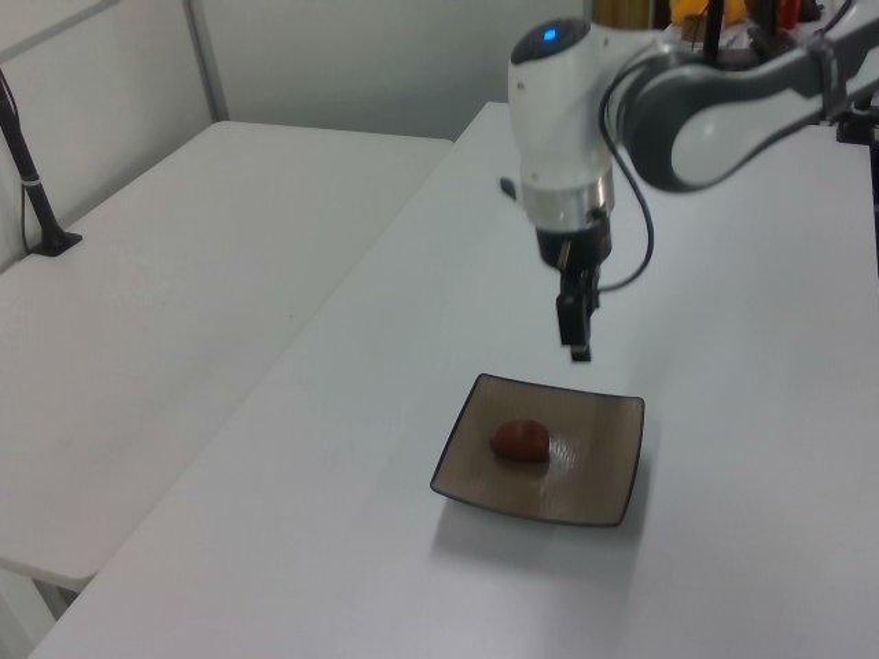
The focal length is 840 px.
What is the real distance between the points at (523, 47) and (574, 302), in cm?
25.0
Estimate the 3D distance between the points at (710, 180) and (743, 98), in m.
0.07
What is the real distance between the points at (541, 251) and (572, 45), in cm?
22.1
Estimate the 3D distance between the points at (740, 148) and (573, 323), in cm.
24.2
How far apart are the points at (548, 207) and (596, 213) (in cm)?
4.5
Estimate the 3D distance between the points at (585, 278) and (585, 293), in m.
0.02
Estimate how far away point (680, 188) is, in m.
0.70
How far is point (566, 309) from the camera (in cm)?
83.6
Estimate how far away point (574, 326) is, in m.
0.84
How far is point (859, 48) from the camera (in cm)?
66.8
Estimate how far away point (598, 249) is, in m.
0.83
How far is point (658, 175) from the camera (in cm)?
69.2
